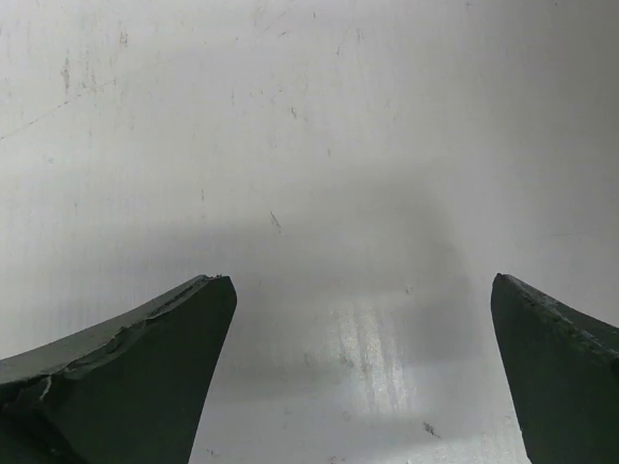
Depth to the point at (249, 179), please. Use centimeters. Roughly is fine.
About 19 cm from the camera.

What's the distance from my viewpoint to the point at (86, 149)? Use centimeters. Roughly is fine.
Roughly 20 cm from the viewpoint.

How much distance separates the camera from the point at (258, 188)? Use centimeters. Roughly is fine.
Looks like 19 cm.

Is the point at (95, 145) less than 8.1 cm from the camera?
No

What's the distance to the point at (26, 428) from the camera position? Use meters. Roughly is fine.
I'd say 0.07 m.

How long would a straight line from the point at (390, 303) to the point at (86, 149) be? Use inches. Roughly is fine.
About 5 in.

